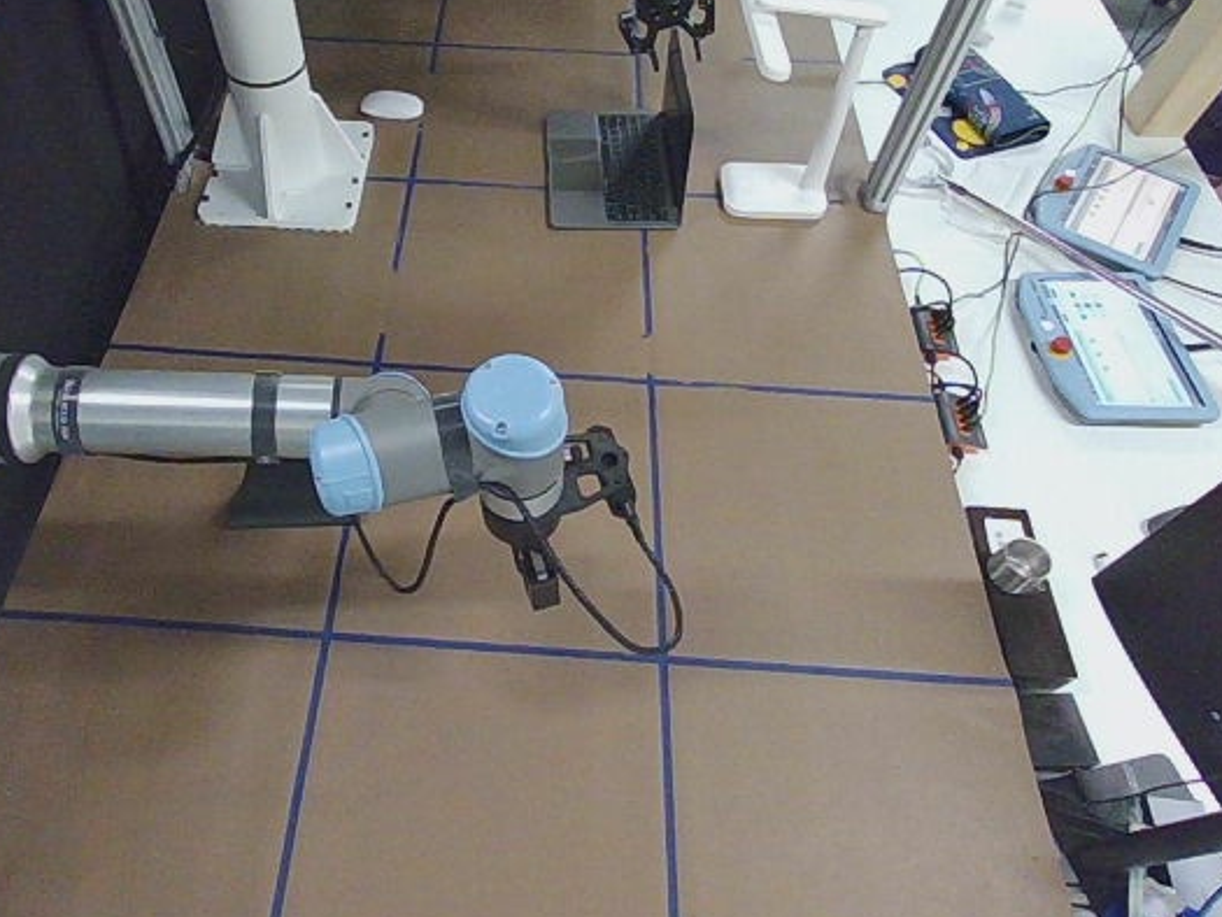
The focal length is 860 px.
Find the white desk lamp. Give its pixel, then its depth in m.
(799, 189), 1.442 m
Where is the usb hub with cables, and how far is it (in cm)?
(934, 320), 139.3 cm
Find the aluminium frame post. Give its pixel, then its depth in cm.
(943, 75), 122.4 cm
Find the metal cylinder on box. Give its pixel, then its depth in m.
(1020, 566), 1.082 m
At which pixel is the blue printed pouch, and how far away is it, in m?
(981, 108), 1.719 m
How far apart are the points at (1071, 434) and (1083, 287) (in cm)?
30.9
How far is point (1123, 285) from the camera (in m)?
1.46
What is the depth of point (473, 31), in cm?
173.6
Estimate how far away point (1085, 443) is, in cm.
130.1
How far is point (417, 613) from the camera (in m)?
1.04
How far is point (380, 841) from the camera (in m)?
0.90
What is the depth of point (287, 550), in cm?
108.7
